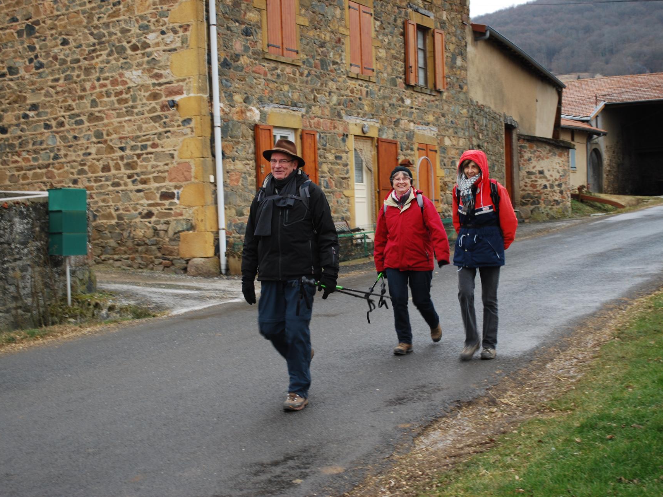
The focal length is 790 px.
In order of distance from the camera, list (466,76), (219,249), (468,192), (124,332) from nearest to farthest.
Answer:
(468,192)
(124,332)
(219,249)
(466,76)

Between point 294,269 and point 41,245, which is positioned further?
point 41,245

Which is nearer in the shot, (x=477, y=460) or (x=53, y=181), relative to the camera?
(x=477, y=460)

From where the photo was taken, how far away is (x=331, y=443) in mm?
4883

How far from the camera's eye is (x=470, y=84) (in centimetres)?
2317

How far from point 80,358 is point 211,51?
7.93m

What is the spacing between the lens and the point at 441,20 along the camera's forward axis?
2124 cm

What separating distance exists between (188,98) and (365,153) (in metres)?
5.40

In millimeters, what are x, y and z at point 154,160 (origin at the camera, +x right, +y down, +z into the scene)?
(-3225, -1609, 14309)

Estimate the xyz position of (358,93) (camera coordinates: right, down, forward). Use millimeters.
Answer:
(619, -3499, 17723)

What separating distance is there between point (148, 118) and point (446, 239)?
889cm

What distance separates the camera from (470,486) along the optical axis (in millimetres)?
4004

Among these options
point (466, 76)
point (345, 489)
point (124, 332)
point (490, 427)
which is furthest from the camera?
point (466, 76)

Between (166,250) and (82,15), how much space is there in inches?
192

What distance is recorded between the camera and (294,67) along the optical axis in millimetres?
15863

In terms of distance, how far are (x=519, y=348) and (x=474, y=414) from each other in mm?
2033

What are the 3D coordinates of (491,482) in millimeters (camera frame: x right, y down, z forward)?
(814, 1195, 4009)

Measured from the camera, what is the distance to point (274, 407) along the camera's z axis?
569 cm

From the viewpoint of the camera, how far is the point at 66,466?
458cm

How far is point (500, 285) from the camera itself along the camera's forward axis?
11.0m

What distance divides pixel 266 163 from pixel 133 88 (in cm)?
281

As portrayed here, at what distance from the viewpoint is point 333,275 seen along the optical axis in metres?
5.64

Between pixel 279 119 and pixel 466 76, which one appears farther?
pixel 466 76
